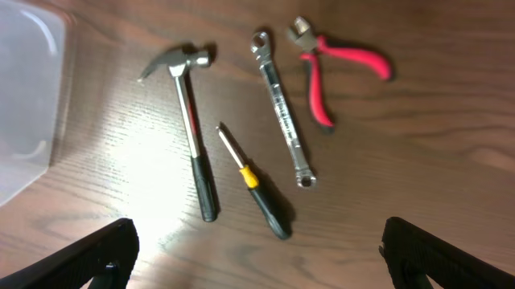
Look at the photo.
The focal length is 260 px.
- fingertips to the hammer, forward component along the approach axis only?
1) 6.5 inches
2) 13.8 inches
3) 4.5 inches
4) 9.5 inches
- 1
- For alignment with the hammer, how should the TCP move across and up or down in its own frame?
1) left by 2.6 inches; up by 1.7 inches
2) right by 2.6 inches; up by 1.7 inches
3) right by 2.6 inches; down by 1.7 inches
4) left by 2.6 inches; down by 1.7 inches
- 1
- State the lateral offset of the screwdriver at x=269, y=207 with respect to the gripper tips.
- right by 0.5 inches
- Measured only along the gripper's pointing direction, how far away from the fingertips is the screwdriver?
1) 6.1 inches
2) 2.8 inches
3) 0.6 inches
4) 1.3 inches
- 1
